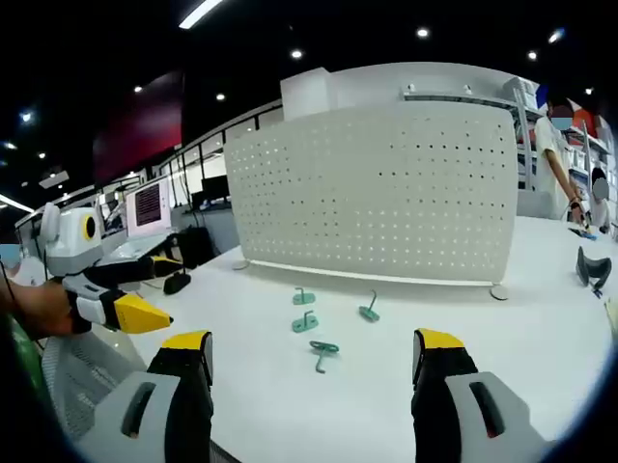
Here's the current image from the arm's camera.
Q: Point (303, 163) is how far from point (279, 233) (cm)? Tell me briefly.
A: 19.2 centimeters
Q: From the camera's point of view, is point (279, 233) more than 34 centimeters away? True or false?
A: True.
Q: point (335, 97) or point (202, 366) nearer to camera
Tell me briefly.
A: Point (202, 366) sits closer.
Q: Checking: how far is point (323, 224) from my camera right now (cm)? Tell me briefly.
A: Depth: 45.6 centimeters.
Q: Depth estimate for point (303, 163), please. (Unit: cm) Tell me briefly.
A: The depth is 42.5 centimeters.
